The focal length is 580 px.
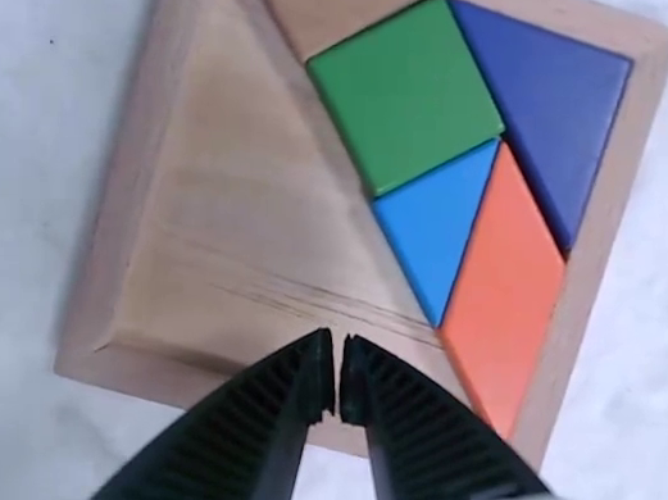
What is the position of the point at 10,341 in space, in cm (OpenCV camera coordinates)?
(-7.7, 2.2, 14.2)

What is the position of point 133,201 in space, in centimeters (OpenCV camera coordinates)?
(-4.7, -1.1, 13.9)

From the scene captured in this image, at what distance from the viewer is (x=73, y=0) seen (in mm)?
141

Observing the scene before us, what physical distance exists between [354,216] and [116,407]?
0.075 meters

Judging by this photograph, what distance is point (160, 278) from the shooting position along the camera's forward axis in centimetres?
14.1

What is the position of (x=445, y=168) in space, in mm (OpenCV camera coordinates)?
(26, -19, 133)

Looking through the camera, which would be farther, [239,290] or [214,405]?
[239,290]

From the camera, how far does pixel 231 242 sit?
0.142 metres

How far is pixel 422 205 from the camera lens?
134 mm

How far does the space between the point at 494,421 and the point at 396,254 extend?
4.7 centimetres

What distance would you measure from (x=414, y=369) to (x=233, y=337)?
0.049 meters

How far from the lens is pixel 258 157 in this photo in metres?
0.141

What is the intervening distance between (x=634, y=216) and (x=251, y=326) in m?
0.101

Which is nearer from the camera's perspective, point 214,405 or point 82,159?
point 214,405

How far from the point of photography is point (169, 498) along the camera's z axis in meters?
0.081

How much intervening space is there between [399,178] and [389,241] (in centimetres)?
1.5

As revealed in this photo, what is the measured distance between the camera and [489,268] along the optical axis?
5.32 inches

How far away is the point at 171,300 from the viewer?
0.142 m

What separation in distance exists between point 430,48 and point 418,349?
72 mm

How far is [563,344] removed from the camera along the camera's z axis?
138 millimetres
